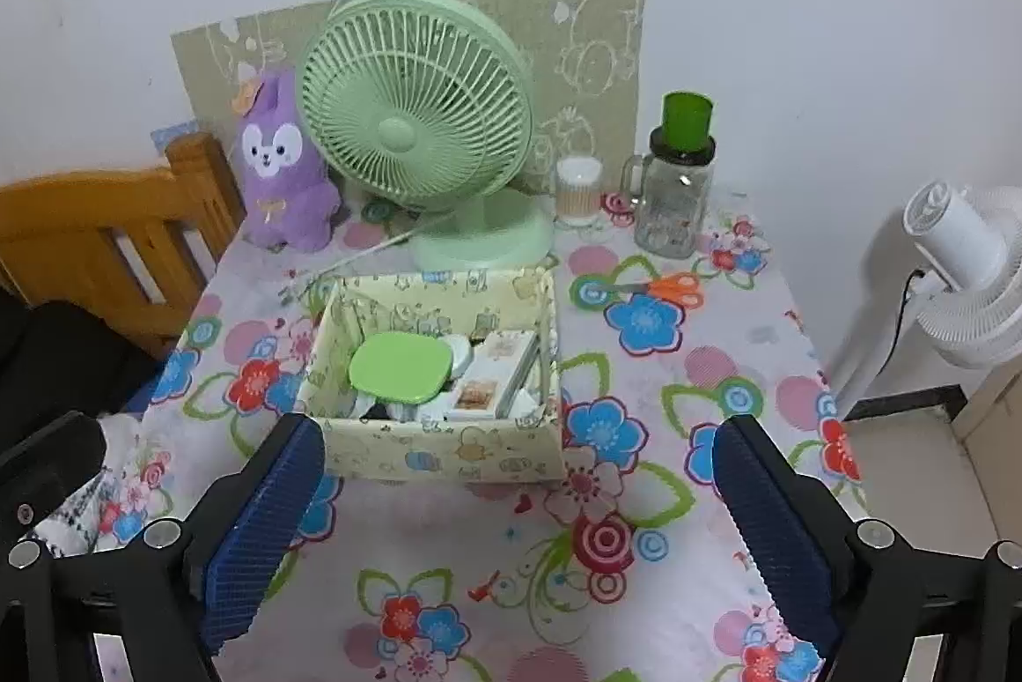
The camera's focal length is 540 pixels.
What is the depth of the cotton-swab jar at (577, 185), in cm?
66.1
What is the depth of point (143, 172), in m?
0.654
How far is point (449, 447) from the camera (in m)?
0.375
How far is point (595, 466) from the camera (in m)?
0.434
